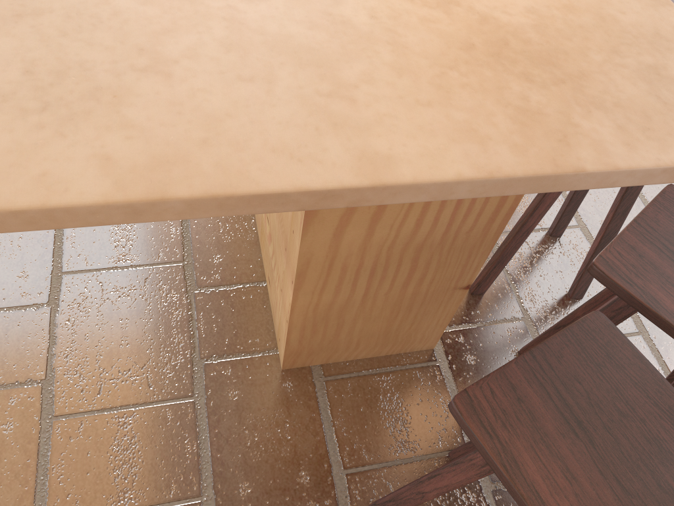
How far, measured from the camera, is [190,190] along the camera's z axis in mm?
666

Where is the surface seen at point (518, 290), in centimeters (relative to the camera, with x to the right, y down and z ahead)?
(70, 14, 224)

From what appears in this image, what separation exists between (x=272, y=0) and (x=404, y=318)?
111cm

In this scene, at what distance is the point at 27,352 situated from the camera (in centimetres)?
182

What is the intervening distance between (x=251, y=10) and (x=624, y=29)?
0.65 metres

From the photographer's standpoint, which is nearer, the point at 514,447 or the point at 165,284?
the point at 514,447

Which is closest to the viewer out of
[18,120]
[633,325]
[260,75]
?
[18,120]

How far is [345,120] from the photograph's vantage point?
775 millimetres

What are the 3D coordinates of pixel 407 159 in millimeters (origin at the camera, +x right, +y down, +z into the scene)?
(90, -119, 746)

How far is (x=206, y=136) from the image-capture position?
0.72 meters

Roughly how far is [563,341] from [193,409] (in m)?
1.15

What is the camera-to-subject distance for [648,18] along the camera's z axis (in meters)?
1.05

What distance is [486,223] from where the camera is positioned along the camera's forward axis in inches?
57.7

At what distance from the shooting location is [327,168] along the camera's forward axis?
0.72 m

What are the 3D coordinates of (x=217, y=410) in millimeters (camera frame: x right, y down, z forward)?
(-368, 485, 1798)

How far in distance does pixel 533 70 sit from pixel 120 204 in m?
0.64

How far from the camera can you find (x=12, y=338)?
72.6 inches

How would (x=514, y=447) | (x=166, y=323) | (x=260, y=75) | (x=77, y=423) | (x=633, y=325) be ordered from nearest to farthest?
1. (x=260, y=75)
2. (x=514, y=447)
3. (x=77, y=423)
4. (x=166, y=323)
5. (x=633, y=325)

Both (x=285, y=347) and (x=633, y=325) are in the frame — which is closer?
(x=285, y=347)

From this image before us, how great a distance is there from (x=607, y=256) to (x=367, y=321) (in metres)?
0.73

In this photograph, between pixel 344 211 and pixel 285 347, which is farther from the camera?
pixel 285 347

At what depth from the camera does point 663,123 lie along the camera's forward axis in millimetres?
870

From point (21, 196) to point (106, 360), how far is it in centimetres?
134
